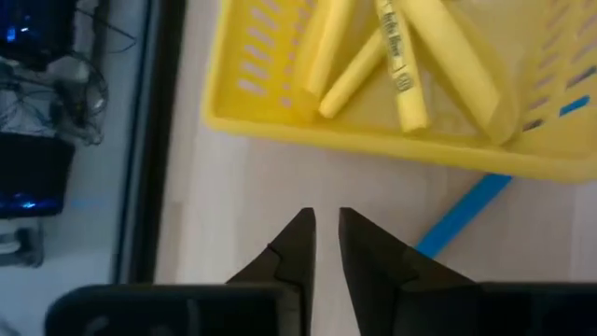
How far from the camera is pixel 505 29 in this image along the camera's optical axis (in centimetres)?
11.3

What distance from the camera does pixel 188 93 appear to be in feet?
0.630

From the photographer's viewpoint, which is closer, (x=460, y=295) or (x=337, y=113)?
(x=460, y=295)

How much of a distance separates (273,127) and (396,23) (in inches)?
2.50

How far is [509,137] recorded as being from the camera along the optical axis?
0.111 metres

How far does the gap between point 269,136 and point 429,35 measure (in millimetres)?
73

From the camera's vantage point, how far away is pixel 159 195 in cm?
19.9

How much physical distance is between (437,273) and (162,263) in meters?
0.184

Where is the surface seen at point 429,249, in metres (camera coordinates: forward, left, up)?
(0.118, -0.050, -0.031)

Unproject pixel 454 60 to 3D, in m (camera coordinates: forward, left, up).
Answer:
(0.109, -0.056, 0.040)

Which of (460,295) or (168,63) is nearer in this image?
(460,295)

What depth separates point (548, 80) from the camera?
107mm

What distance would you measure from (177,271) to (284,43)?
0.149 m

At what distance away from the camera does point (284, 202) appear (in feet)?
0.512

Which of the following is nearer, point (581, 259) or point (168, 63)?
point (581, 259)

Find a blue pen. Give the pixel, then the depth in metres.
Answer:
[462, 215], 0.114 metres

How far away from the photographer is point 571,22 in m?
0.105

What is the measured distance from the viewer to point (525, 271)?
0.335ft
